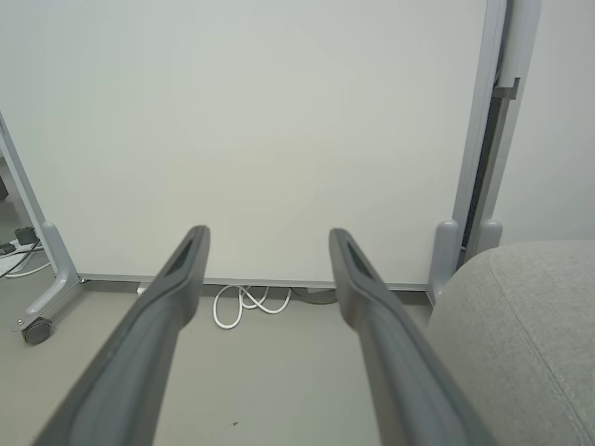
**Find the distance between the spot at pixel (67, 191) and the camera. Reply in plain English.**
The picture puts the spot at pixel (67, 191) at a depth of 26.9 inches.

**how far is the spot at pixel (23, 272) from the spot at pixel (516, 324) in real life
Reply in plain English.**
The estimated distance from the spot at pixel (23, 272) to the spot at pixel (516, 324) is 52.0 inches.

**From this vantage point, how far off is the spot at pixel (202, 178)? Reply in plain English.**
As far as I can tell, the spot at pixel (202, 178) is 25.0 inches from the camera.

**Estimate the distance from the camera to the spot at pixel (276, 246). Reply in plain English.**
The distance from the camera to the spot at pixel (276, 246) is 27.6 inches.

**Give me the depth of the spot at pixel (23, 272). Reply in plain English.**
The spot at pixel (23, 272) has a depth from the camera of 37.5 inches.

